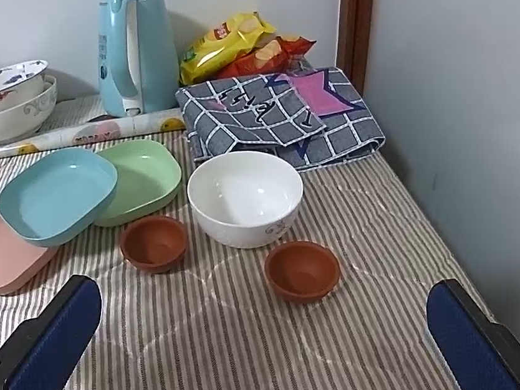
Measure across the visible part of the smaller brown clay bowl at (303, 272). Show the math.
Physical size ≈ 7.0 cm
Edge pixels: (265, 272), (339, 272)
Size in pixels = 339 - 265 = 74 px
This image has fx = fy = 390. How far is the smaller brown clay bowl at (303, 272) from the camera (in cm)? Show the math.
Distance = focal length · physical size / size in pixels = 390 · 7.0 / 74 = 36.9 cm
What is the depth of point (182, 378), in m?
0.289
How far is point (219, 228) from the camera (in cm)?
36.1
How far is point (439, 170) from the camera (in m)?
0.591
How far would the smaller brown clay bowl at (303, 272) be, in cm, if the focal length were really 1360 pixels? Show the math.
Distance = focal length · physical size / size in pixels = 1360 · 7.0 / 74 = 128.6 cm
